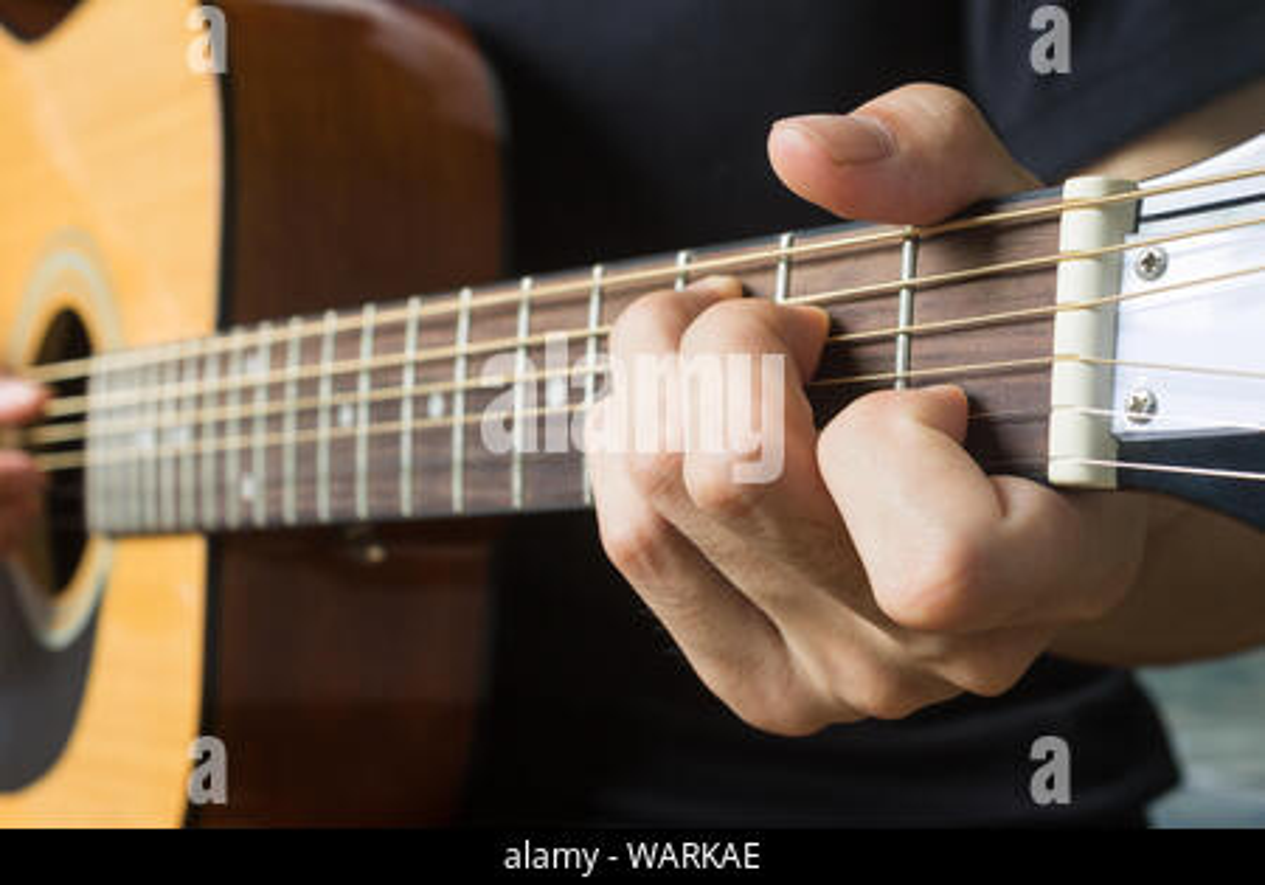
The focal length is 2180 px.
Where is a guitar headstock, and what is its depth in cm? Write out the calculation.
Pixel: (1196, 338)
Opposite edges: (1187, 498), (1207, 161)
Apparent size = sqrt((1207 - 1187)^2 + (498 - 161)^2) = 338 px
True size: about 5.8 cm
Depth = focal length * true size / apparent size = 2180 * 5.8 / 338 = 37.4 cm
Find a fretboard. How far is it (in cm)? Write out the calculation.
Pixel: (535, 386)
Opposite edges: (54, 453), (1049, 302)
Apparent size = sqrt((1049 - 54)^2 + (453 - 302)^2) = 1006 px
True size: about 23.8 cm
Depth = focal length * true size / apparent size = 2180 * 23.8 / 1006 = 51.6 cm
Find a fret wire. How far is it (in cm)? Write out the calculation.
Pixel: (591, 363)
Opposite edges: (586, 501), (597, 265)
Apparent size = sqrt((597 - 586)^2 + (501 - 265)^2) = 236 px
True size: about 5.1 cm
Depth = focal length * true size / apparent size = 2180 * 5.1 / 236 = 47.1 cm
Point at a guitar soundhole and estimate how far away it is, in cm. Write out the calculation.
Pixel: (63, 481)
Opposite edges: (57, 594), (68, 313)
Apparent size = sqrt((68 - 57)^2 + (594 - 313)^2) = 281 px
True size: about 9.2 cm
Depth = focal length * true size / apparent size = 2180 * 9.2 / 281 = 71.4 cm
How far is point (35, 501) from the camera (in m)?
0.701
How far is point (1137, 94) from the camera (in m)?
0.471
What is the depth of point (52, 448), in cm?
71.5
